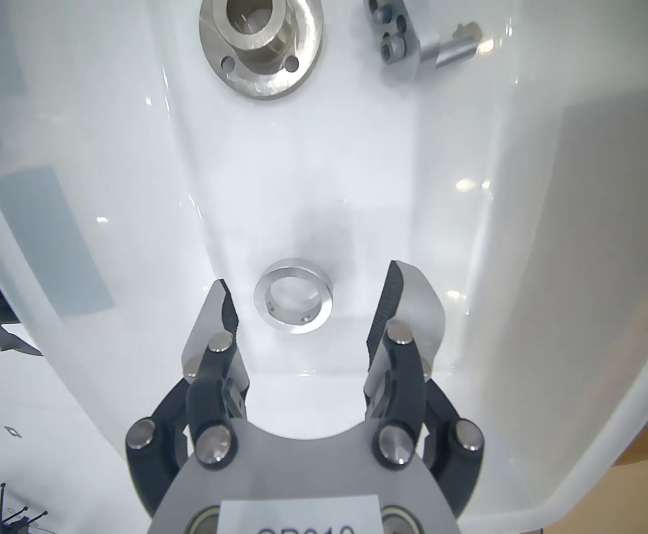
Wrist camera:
[request] Estimate the distance between the camera and the round flange at (258, 84). (Unit: cm)
[reply] Approximately 11.2cm
[request] Estimate the real-world distance between the round flange at (258, 84) and the surface at (364, 167). (Unit: cm)
[reply] Approximately 6.8cm
[request] What's nearer the camera in this picture, the surface at (159, 290) or the surface at (407, 501)?
[reply] The surface at (407, 501)
[request] Which is the far one, the surface at (368, 26) or the surface at (135, 144)?
[reply] The surface at (135, 144)
[request] i need the depth for the surface at (480, 284)
(Unit: cm)
[reply] Approximately 16.0cm
[request] What's the as-the-crow-flies distance from the surface at (159, 290) to the surface at (407, 501), in cm?
[reply] Approximately 19.0cm
